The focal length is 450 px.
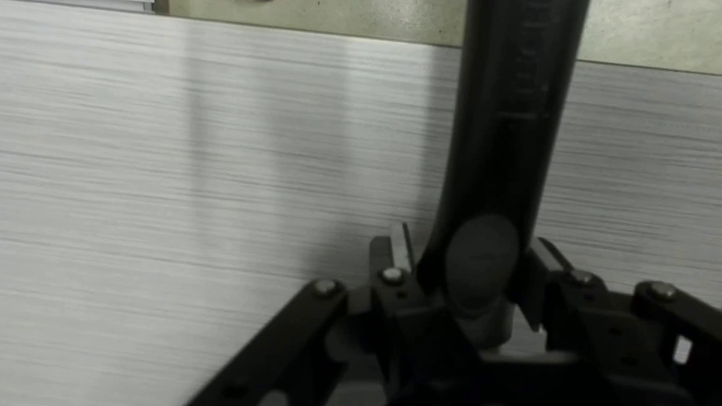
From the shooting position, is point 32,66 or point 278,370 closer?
point 278,370

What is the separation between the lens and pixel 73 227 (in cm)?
21.6

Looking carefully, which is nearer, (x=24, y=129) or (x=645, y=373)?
(x=645, y=373)

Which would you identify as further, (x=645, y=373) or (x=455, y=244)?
(x=455, y=244)

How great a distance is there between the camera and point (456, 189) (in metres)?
0.126

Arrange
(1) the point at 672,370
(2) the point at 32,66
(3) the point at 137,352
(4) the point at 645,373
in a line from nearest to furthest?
(4) the point at 645,373 → (1) the point at 672,370 → (2) the point at 32,66 → (3) the point at 137,352

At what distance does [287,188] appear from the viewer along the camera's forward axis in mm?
198

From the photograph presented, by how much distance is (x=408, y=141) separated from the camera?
18.5 cm

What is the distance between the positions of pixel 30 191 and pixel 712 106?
0.293 metres

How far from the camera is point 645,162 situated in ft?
0.588

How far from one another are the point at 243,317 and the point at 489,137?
0.526 ft

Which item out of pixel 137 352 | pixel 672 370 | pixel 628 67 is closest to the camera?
pixel 672 370

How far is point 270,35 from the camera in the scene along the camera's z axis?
0.578 ft

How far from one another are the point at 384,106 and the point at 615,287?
0.431ft

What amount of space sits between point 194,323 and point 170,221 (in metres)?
0.056

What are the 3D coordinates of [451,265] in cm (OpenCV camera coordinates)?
(2.7, 1.9, 13.3)

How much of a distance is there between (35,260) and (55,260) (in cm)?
1.1

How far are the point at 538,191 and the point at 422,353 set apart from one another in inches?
2.42

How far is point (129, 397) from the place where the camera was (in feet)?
0.821

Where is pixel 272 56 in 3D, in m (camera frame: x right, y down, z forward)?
(-0.035, -0.058, 0.179)

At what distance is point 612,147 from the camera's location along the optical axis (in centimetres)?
17.8

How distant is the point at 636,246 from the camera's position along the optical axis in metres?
0.191

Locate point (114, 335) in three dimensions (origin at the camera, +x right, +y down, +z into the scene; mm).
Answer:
(-128, 69, 237)
